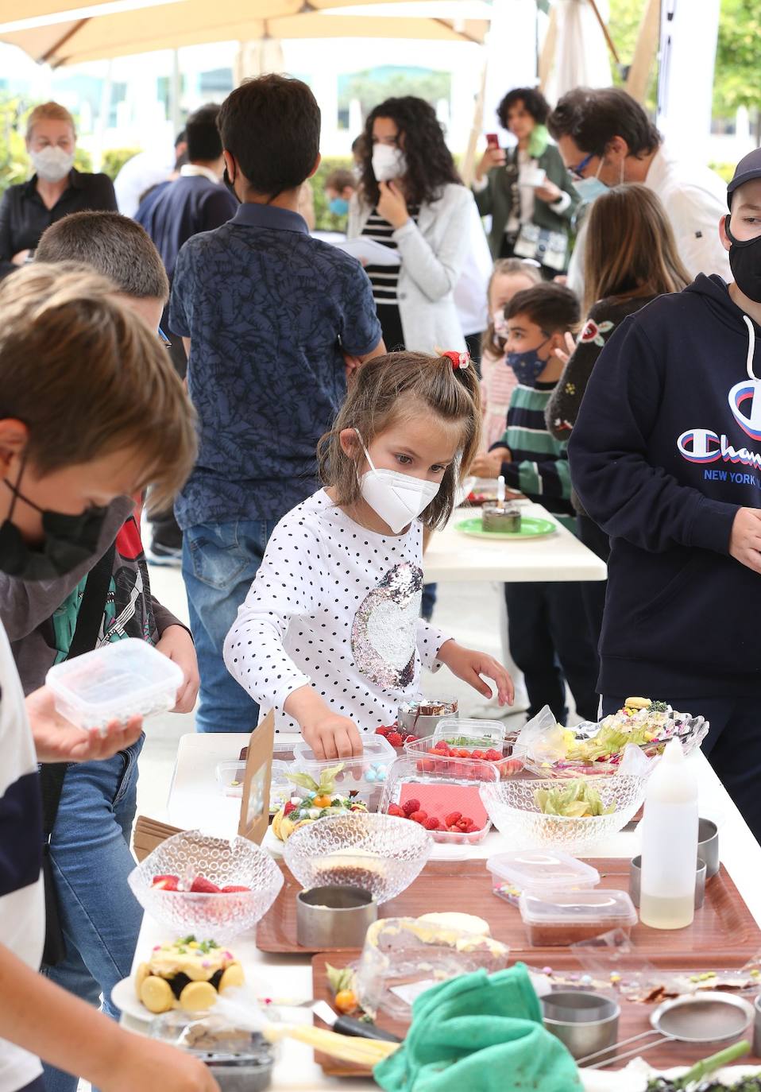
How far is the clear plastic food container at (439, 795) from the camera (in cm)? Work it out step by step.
Endpoints: (387, 780), (497, 780)
Actual size ≈ 17.0 cm
Size in the image = 497 − 387 = 110 px
Focal length ≈ 1270 px
Depth = focal length × actual size ÷ size in the image = 1270 × 17.0 ÷ 110 = 196.3 cm
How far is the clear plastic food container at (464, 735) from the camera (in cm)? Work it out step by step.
Endpoints: (434, 731), (505, 736)
Actual size ≈ 12.2 cm
Size in the image = √((505 − 434)² + (736 − 731)²) = 71 px
Depth = focal length × actual size ÷ size in the image = 1270 × 12.2 ÷ 71 = 218.2 cm
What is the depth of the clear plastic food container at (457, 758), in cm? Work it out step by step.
Endpoints: (405, 755), (524, 762)
Actual size ≈ 19.3 cm
Size in the image = √((524 − 405)² + (762 − 755)²) = 119 px
Depth = focal length × actual size ÷ size in the image = 1270 × 19.3 ÷ 119 = 206.0 cm
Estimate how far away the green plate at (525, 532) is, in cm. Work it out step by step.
Endpoints: (455, 530), (557, 527)
Actual size ≈ 32.1 cm
Size in the image = √((557 − 455)² + (530 − 527)²) = 102 px
Depth = focal length × actual size ÷ size in the image = 1270 × 32.1 ÷ 102 = 399.7 cm
